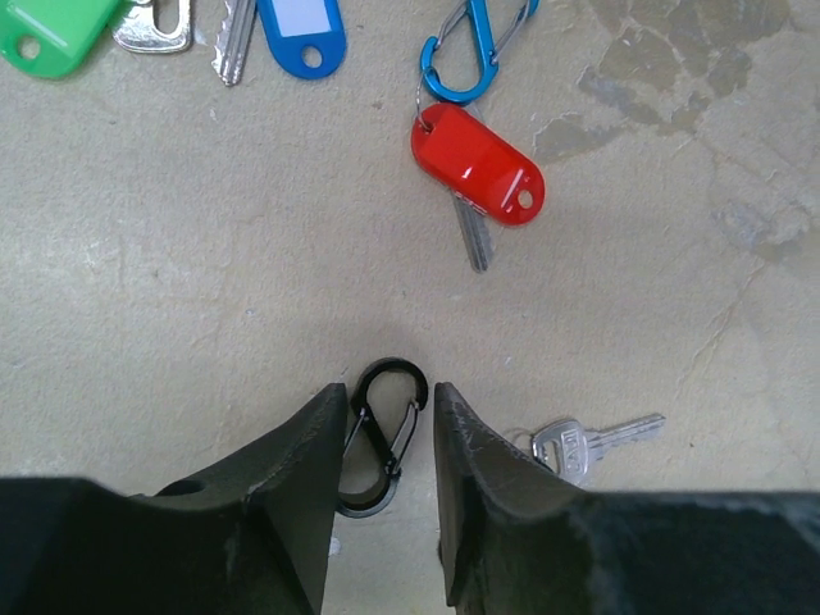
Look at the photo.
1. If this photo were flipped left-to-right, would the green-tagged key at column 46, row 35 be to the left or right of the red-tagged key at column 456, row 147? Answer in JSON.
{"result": "right"}
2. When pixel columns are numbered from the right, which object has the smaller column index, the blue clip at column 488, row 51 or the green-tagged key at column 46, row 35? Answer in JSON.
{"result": "the blue clip"}
